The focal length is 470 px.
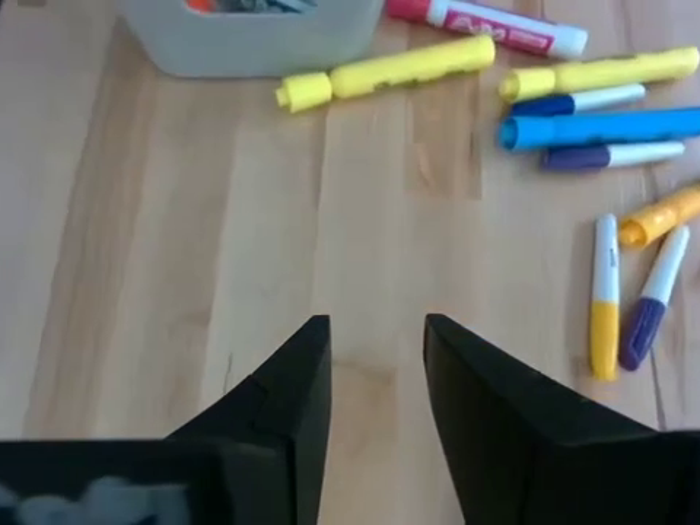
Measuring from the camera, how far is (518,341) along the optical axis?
23.7 centimetres

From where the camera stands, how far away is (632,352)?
23.4 cm

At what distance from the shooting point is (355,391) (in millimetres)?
222

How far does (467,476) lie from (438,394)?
18 millimetres

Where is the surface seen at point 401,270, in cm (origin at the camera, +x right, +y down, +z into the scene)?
(2.6, 0.4, 24.1)

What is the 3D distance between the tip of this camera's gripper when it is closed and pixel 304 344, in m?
0.03

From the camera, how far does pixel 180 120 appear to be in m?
0.25

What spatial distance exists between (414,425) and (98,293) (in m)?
0.16

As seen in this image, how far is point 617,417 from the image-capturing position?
6.5 centimetres

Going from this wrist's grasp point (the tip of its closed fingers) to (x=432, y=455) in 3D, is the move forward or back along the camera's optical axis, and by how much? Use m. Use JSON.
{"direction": "forward", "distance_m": 0.109}

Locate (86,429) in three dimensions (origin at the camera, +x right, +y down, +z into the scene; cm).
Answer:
(-11.5, 7.3, 20.5)

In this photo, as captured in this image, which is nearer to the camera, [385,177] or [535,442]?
[535,442]

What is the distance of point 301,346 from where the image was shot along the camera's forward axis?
89 mm

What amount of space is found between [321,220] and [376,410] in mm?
96

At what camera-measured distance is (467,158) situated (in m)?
0.26

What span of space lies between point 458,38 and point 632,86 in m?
0.10

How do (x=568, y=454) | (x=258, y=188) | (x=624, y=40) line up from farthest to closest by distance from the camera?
1. (x=624, y=40)
2. (x=258, y=188)
3. (x=568, y=454)

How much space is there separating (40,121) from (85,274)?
89mm

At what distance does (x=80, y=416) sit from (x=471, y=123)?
24.6 cm

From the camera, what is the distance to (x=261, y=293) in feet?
0.76

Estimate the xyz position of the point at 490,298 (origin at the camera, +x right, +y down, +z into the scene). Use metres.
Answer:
(0.071, 0.018, 0.242)

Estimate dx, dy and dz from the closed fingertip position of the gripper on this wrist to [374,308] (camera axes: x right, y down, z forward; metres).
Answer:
(0.003, 0.004, 0.125)

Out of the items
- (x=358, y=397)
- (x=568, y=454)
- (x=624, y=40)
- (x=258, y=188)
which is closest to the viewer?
(x=568, y=454)

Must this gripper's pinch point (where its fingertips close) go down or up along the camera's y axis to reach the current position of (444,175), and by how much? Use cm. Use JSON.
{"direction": "up", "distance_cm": 6.5}

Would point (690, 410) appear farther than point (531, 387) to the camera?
Yes

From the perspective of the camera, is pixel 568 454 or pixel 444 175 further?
pixel 444 175

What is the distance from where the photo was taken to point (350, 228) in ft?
0.80
